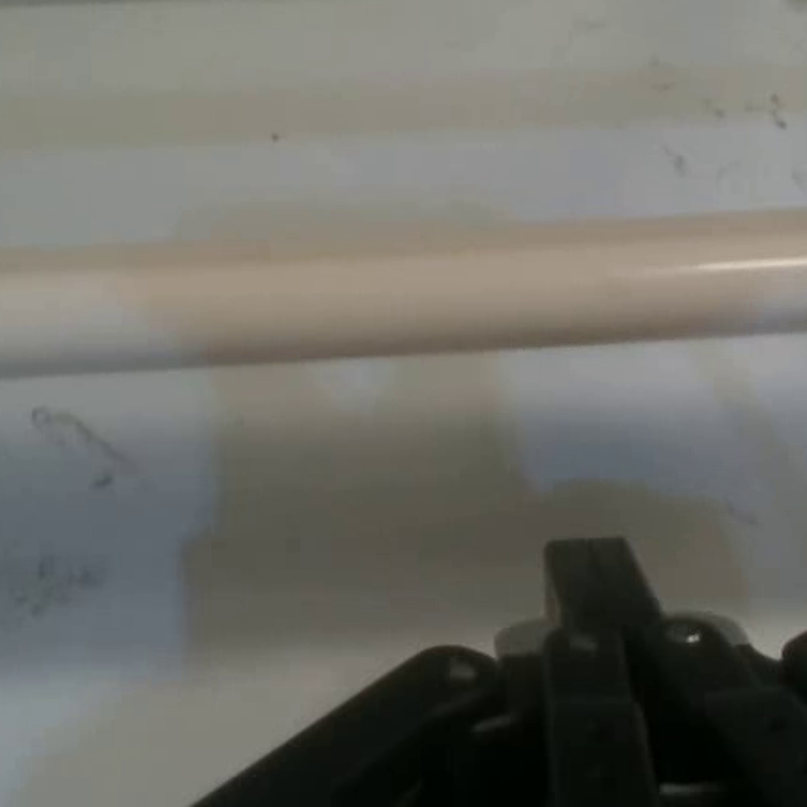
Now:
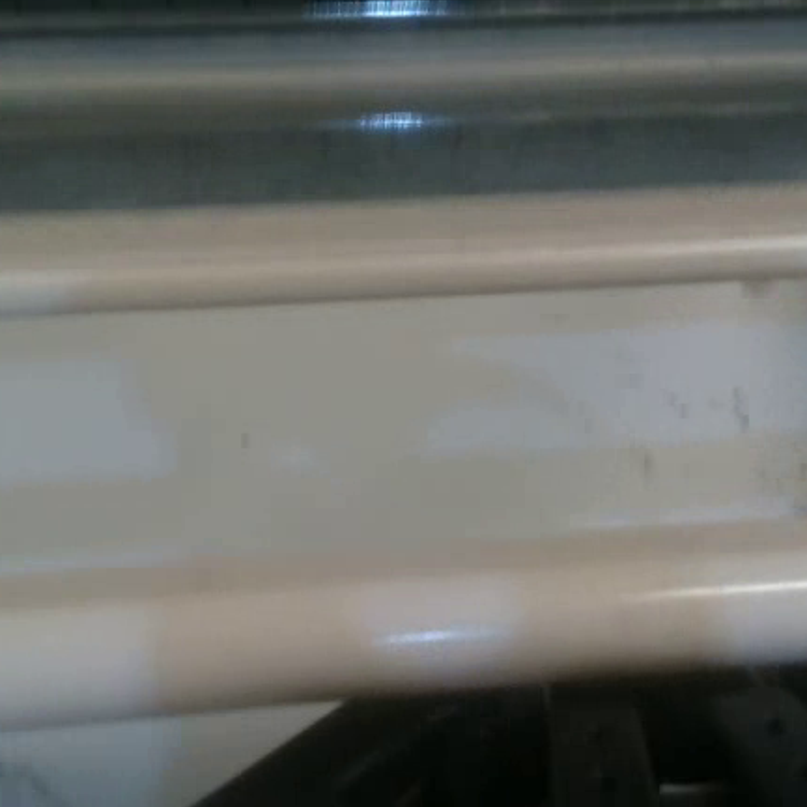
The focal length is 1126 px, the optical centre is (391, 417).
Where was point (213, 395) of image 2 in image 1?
[244, 100]
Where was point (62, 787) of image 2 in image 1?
[105, 446]
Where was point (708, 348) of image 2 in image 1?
[748, 56]
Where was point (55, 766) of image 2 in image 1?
[98, 428]
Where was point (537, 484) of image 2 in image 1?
[567, 186]
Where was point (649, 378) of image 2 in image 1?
[685, 85]
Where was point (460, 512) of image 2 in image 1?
[489, 211]
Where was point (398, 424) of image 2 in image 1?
[429, 130]
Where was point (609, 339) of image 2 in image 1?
[647, 47]
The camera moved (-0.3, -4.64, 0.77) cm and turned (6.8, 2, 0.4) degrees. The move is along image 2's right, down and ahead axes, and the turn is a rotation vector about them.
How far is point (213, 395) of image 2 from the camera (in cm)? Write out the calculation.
In image 1: (244, 100)
Lens distortion: small
Without the rotation = (244, 100) rotated by (-6.8, -2, -0.4) degrees = (206, 240)
Parallax in y = 240 - 395 = -155 px
Pixels from centre = 240 - 417 = -177 px
Depth = (focal length * move down - pixels from centre * move ahead) / parallax = (1126 * (-4.64) - (-177) * 0.77) / (-155) = (-5224.64 - (-136.29)) / (-155) = -5088.35 / (-155) = 32.8 cm
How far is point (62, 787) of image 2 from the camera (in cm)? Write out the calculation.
In image 1: (105, 446)
Lens distortion: small
Without the rotation = (105, 446) rotated by (-6.8, -2, -0.4) degrees = (60, 584)
Parallax in y = 584 - 787 = -203 px
Pixels from centre = 584 - 417 = 167 px
Depth = (focal length * move down - pixels from centre * move ahead) / parallax = (1126 * (-4.64) - 167 * 0.77) / (-203) = (-5224.64 - 128.59) / (-203) = -5353.23 / (-203) = 26.4 cm
